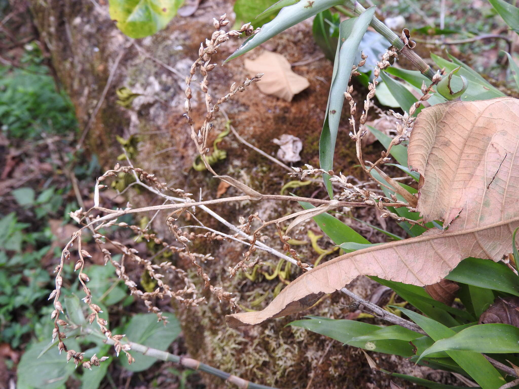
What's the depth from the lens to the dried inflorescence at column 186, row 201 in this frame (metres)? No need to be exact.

Maybe 0.29 metres.

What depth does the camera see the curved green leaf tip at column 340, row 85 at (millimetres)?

It's about 269 millimetres away.

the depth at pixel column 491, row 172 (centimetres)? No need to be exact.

Around 26 centimetres.

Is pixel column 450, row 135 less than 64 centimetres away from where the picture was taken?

yes

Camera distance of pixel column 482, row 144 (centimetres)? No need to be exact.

Its depth is about 26 centimetres.

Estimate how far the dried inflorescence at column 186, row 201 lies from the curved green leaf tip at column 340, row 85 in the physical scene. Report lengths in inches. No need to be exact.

Close to 5 inches.

